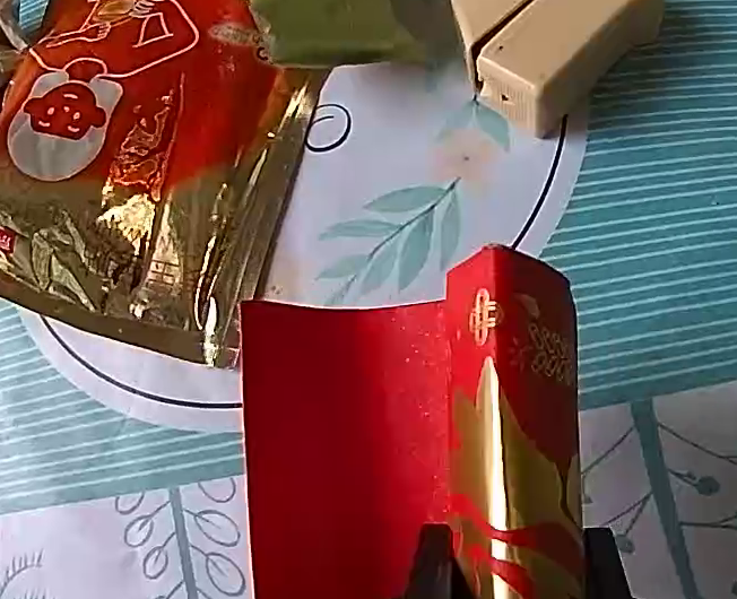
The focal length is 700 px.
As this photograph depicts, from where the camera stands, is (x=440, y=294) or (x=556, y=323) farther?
(x=440, y=294)

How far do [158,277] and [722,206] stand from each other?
143 mm

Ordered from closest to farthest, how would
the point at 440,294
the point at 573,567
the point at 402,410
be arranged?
the point at 573,567 → the point at 402,410 → the point at 440,294

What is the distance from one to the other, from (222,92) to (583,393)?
129mm

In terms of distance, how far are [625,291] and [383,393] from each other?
0.063 m

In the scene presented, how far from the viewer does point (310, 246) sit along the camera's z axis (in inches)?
6.70

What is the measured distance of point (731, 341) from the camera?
0.473 feet

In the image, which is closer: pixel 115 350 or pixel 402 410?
pixel 402 410

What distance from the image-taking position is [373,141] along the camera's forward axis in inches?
6.96

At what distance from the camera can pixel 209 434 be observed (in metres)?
0.159

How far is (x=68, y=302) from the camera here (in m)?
0.178

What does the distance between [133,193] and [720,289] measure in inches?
6.07

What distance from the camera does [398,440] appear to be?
5.08 inches

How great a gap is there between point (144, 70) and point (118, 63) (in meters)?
0.012

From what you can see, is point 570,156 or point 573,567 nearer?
point 573,567

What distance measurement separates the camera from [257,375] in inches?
5.32

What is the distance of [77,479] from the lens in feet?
0.532

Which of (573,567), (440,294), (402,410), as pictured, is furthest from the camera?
(440,294)

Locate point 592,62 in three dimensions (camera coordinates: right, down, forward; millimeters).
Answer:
(54, -62, 164)

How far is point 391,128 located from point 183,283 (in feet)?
0.215

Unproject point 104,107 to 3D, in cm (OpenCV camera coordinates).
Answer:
(-8.2, -5.9, 19.7)

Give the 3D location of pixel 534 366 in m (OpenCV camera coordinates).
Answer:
(0.023, 0.009, 0.094)

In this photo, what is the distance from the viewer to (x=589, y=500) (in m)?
0.139
